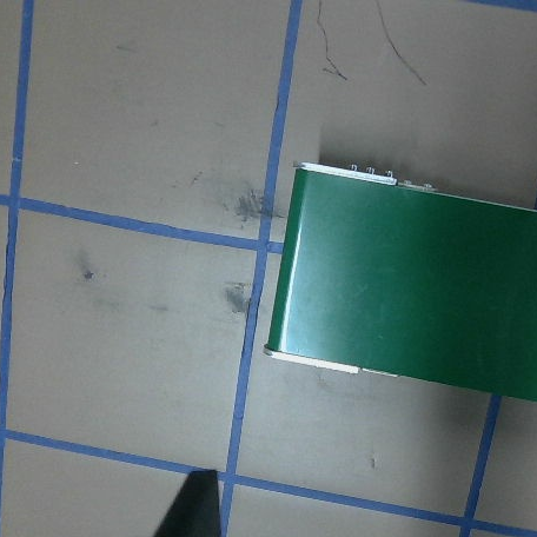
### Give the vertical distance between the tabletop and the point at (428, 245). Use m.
It's 0.071 m up.

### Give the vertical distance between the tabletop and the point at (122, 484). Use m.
It's 0.000 m up.

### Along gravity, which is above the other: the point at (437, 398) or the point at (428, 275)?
The point at (428, 275) is higher.

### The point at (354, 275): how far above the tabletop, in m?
It's 0.071 m up.

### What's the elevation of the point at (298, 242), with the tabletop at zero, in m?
It's 0.070 m up.

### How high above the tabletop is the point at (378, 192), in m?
It's 0.070 m up.

